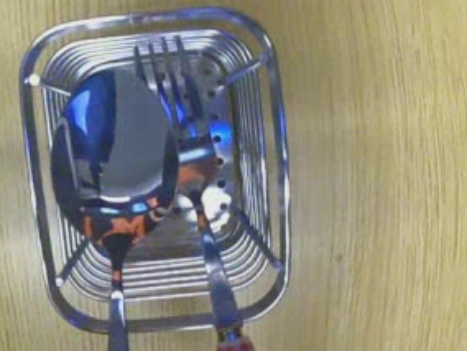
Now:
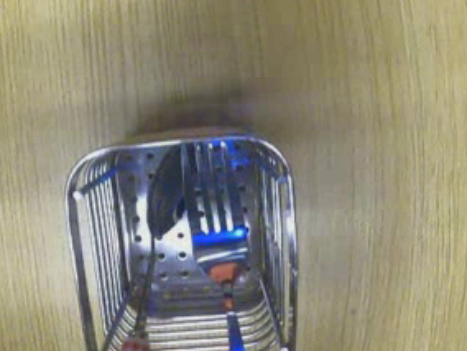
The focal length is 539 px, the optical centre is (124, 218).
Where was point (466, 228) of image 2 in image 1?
[452, 167]
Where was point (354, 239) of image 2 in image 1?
[337, 173]
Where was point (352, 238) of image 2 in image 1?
[335, 171]
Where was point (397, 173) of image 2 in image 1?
[377, 107]
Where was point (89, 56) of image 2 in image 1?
out of view
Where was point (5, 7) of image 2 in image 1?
out of view
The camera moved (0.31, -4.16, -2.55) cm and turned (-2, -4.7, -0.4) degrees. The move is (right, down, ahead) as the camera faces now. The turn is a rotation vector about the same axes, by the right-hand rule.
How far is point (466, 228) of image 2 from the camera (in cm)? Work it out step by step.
In image 1: (452, 167)
Lens distortion: too large to triangulate
Depth ≈ 24.2 cm
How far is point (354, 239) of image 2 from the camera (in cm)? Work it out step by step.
In image 1: (337, 173)
Lens distortion: too large to triangulate
Depth ≈ 25.8 cm
